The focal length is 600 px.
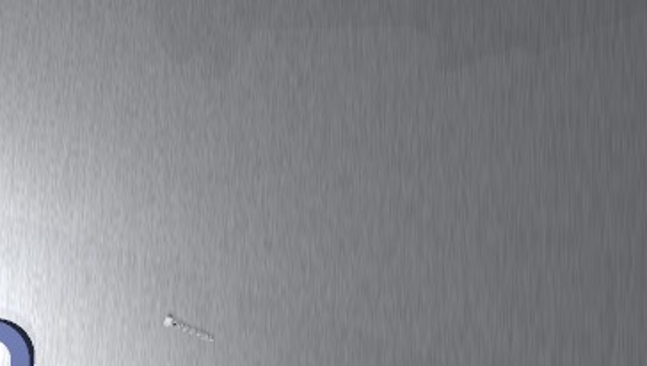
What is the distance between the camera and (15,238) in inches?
15.16

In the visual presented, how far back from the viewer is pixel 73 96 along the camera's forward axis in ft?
1.35

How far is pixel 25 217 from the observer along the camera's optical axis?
1.278 feet

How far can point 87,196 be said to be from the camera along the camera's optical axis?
404 mm

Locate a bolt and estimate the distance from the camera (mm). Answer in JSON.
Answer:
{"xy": [185, 327], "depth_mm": 404}

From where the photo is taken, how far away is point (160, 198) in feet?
1.37

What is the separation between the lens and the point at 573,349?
490 mm

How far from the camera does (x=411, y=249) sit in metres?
0.47

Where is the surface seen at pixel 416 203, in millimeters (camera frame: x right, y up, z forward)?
(67, -18, 473)

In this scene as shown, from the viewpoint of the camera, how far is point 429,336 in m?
0.46
